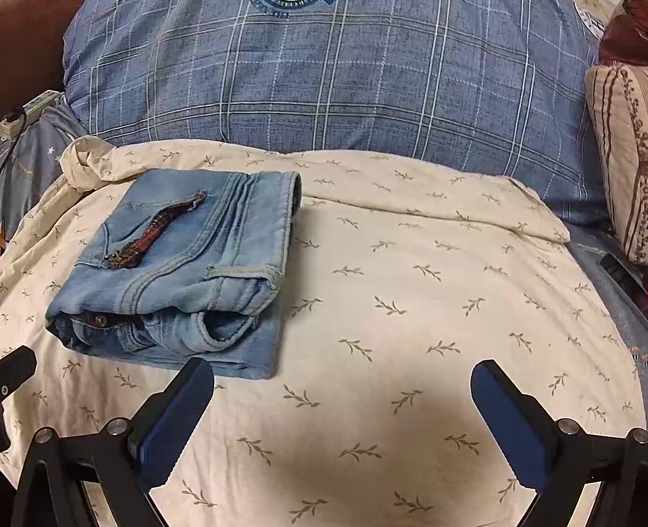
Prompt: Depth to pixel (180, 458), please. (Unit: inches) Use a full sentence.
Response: Judging by eye, pixel (180, 458) is 6.3 inches from the camera.

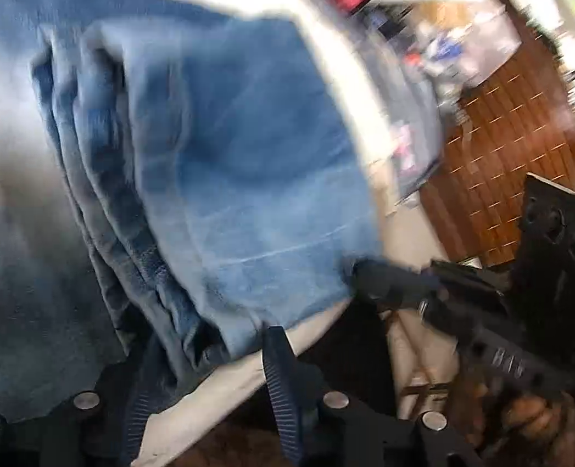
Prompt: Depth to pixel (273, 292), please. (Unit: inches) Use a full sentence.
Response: Judging by eye, pixel (273, 292) is 5.6 inches from the camera.

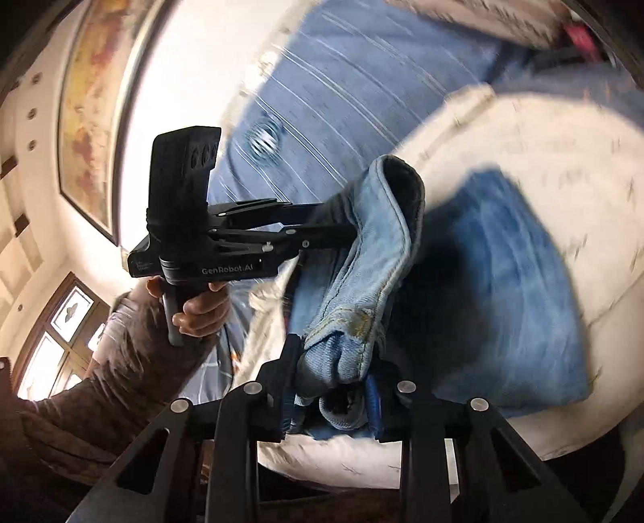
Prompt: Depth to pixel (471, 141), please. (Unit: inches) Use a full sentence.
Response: Judging by eye, pixel (471, 141) is 9.0 inches from the camera.

